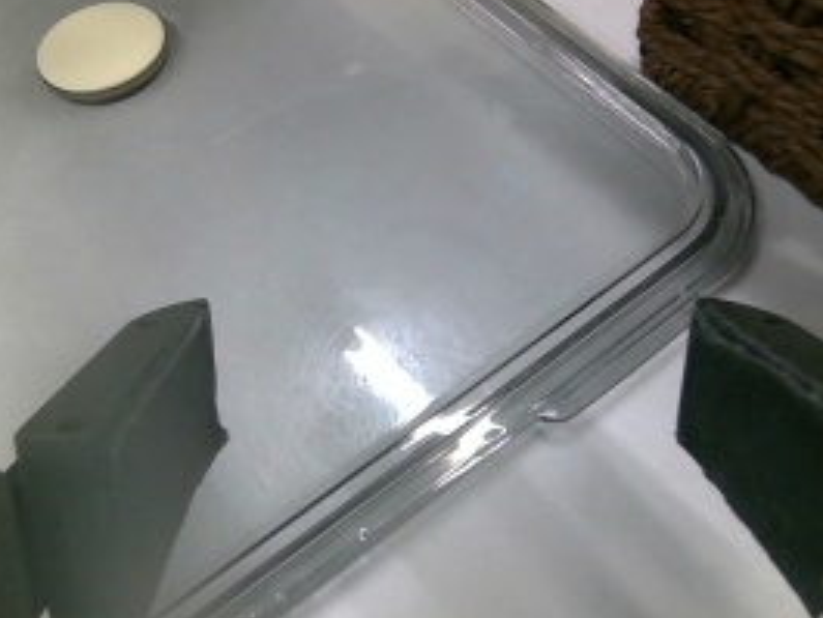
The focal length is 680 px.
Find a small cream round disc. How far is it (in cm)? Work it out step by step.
Pixel: (100, 57)
Edges: (38, 52), (166, 52)
Apparent size = 166 - 38 = 128 px
Actual size ≈ 3.7 cm
Depth = focal length * actual size / apparent size = 680 * 3.7 / 128 = 19.7 cm
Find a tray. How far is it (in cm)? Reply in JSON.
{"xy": [442, 209], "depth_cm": 15.4}
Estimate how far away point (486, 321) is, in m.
0.139
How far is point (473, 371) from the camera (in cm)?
13.4
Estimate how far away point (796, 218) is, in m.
0.146
